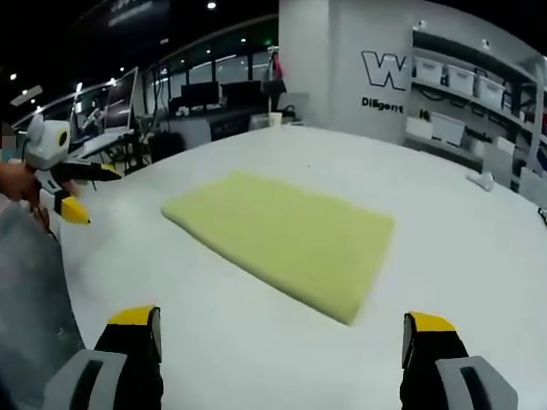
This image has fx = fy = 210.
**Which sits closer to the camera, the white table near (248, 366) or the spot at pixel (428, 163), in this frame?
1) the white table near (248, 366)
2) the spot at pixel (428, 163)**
1

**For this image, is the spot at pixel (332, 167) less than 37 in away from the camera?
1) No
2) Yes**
2

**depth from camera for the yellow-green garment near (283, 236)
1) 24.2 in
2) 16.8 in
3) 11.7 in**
3

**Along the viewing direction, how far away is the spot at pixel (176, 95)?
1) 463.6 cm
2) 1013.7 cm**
1

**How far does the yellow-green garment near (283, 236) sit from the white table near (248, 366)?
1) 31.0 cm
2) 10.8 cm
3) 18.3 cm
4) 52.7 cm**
3

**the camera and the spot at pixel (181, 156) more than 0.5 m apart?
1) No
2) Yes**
2

